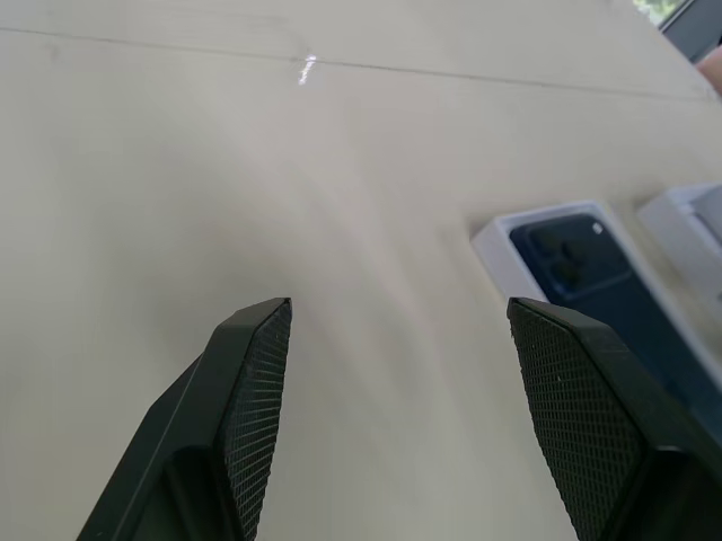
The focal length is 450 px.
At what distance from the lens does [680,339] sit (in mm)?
233

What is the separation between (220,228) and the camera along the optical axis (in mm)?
175

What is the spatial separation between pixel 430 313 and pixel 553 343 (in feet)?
0.375

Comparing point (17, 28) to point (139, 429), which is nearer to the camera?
point (139, 429)

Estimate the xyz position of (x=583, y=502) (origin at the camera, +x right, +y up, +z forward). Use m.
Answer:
(0.035, -0.037, 0.070)

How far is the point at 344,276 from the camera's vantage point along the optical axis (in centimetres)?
18.7

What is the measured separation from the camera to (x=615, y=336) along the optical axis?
0.245 feet

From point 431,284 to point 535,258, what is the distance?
0.176ft

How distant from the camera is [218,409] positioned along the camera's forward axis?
0.062 meters

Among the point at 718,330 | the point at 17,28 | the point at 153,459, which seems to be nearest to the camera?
the point at 153,459

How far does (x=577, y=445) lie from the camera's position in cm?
7.2

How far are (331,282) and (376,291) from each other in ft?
0.067

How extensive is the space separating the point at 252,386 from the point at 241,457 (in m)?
0.011

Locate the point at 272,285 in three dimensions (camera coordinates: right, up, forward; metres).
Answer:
(-0.034, -0.005, 0.171)

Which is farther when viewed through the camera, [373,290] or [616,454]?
[373,290]

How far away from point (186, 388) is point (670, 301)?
0.313 metres

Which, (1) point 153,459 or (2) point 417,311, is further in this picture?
(2) point 417,311

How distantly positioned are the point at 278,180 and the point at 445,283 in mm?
90

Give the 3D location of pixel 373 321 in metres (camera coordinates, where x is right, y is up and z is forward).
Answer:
(0.005, -0.020, 0.180)

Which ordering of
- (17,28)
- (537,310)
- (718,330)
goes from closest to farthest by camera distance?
(537,310) → (17,28) → (718,330)

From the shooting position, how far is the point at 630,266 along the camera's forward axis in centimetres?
24.6

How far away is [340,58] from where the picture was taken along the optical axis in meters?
0.269

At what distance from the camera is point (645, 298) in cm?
23.8
